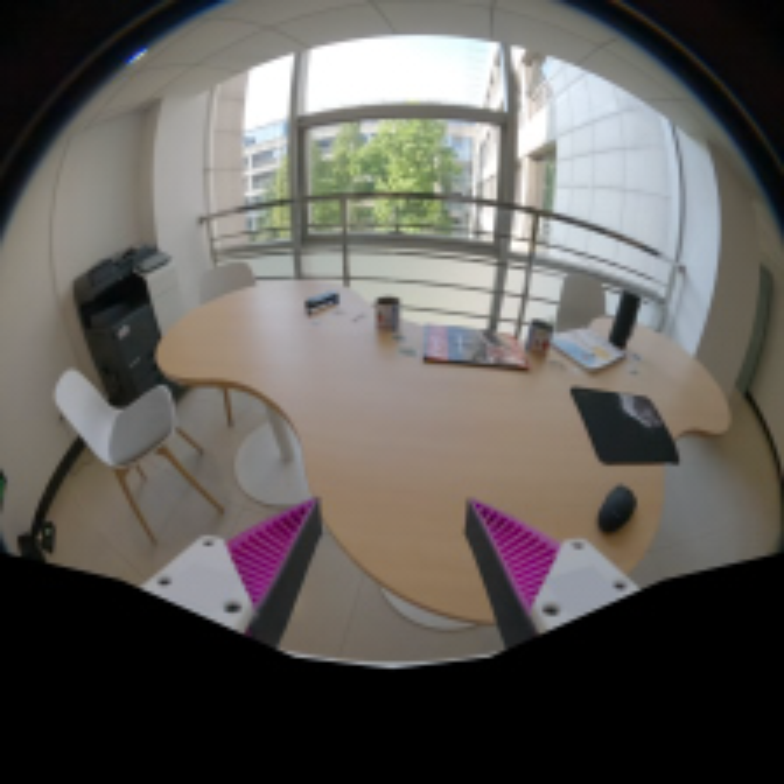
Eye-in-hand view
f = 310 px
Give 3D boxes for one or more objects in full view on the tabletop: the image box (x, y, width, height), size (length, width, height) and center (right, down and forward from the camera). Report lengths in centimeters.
1. black computer mouse: [598, 486, 39, 46]; [7.6, 6.1, 4.5]; [36.7, 19.5, 36.9] cm

